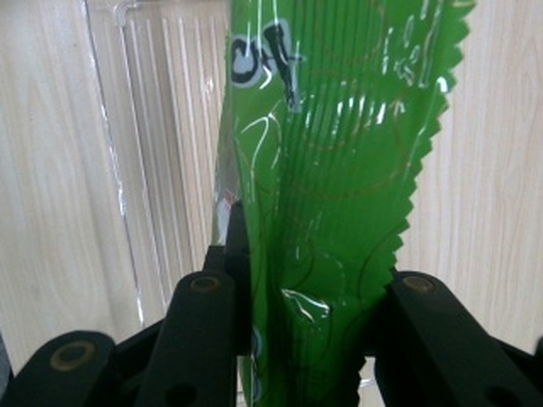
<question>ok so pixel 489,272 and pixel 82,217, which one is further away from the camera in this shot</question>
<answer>Pixel 489,272</answer>
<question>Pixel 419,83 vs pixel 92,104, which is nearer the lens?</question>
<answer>Pixel 419,83</answer>
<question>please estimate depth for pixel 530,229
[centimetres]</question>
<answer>About 33.5cm</answer>
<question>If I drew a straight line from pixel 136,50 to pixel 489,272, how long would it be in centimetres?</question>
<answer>About 34.4cm</answer>
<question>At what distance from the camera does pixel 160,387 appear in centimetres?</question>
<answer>About 4.8cm</answer>
